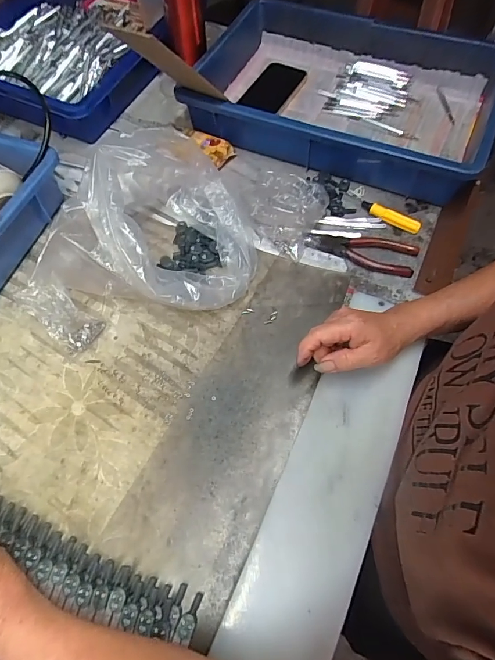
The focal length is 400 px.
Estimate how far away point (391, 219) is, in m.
0.529
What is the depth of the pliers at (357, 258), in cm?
51.5
